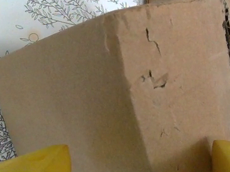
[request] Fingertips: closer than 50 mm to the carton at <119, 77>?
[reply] Yes
